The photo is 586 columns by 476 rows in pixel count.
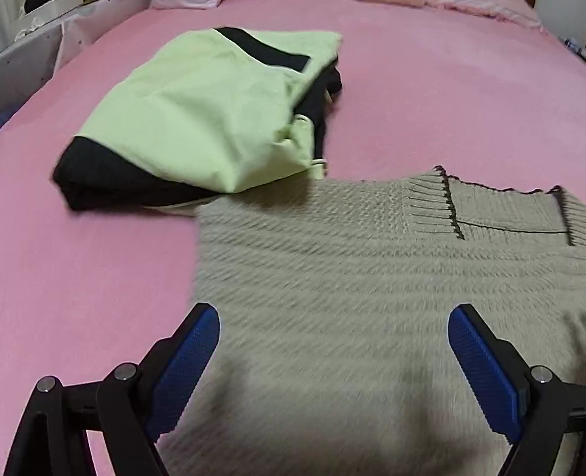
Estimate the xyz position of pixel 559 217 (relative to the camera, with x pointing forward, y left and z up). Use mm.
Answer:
(227, -259, 17)

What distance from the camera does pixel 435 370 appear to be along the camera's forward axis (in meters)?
0.16

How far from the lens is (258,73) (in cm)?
27.8

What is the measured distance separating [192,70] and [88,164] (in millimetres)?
170

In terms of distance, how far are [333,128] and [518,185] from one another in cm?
21.0

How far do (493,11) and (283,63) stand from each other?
1.18 meters

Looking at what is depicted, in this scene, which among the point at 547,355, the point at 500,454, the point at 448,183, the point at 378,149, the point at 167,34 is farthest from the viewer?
the point at 167,34

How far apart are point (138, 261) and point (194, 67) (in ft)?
0.78

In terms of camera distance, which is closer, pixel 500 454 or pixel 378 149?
pixel 500 454

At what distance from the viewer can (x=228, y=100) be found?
224mm

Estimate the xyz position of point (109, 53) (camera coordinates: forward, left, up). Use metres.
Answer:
(0.579, 0.470, 0.437)

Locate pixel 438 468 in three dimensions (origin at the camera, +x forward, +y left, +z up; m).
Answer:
(0.119, -0.071, -0.123)

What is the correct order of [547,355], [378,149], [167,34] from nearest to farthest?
[547,355] → [378,149] → [167,34]

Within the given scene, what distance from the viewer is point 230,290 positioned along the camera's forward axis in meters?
0.19

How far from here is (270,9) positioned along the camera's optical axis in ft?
2.26

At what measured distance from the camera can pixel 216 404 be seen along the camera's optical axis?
0.15m

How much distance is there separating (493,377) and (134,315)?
20.9 cm

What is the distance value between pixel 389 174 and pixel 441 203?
5.7 centimetres

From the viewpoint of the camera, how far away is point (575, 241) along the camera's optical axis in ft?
0.68

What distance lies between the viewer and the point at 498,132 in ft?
1.07

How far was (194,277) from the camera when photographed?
0.20 meters

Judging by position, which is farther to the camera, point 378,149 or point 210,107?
point 378,149

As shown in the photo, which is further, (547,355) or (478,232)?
(478,232)
